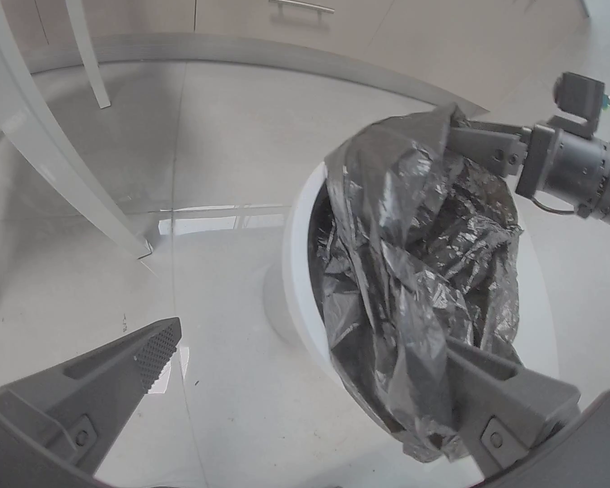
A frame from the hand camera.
How far would I have to move to get from the point at (208, 78) to the point at (249, 34) in a straight line in centimetres?

15

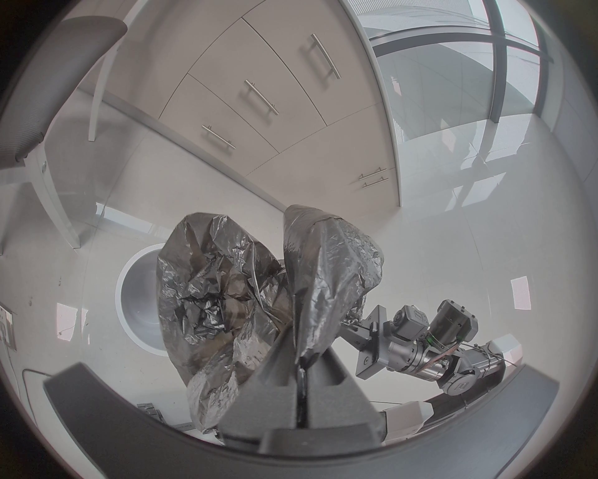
How far would I have to move to get from the point at (413, 297) to the point at (393, 311) in a straight line in centimetres?

15

